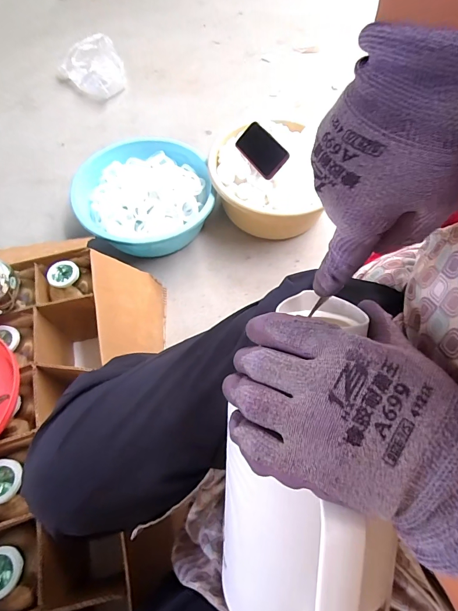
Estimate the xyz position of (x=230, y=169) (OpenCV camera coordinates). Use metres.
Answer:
(0.003, -0.365, 0.914)

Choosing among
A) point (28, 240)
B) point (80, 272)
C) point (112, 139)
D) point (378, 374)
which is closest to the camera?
point (378, 374)

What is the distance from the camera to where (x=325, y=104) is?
1309 millimetres

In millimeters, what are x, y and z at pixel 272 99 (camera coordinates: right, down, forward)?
(168, -803, 1315)

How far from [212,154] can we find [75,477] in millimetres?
858

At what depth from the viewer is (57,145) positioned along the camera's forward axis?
1.218 m

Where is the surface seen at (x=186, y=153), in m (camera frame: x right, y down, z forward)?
(-0.122, -0.439, 0.988)

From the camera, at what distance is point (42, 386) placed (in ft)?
1.991

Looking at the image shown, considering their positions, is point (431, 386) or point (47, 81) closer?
point (431, 386)

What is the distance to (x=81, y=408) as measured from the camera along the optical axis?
347 mm

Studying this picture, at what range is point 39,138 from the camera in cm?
124.1

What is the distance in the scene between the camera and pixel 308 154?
0.965m

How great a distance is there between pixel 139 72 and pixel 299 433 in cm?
162.4

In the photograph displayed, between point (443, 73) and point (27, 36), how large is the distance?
2017 mm

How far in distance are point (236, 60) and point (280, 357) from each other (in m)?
1.651

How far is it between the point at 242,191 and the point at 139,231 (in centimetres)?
29.7

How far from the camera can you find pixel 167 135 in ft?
4.053

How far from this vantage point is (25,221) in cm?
103.6

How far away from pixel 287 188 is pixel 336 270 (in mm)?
743

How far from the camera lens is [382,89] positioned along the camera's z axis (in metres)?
0.146

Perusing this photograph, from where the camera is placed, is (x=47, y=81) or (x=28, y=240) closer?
(x=28, y=240)

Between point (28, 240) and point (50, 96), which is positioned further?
point (50, 96)

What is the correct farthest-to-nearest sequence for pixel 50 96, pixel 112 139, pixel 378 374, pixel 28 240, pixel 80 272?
pixel 50 96 > pixel 112 139 > pixel 28 240 > pixel 80 272 > pixel 378 374
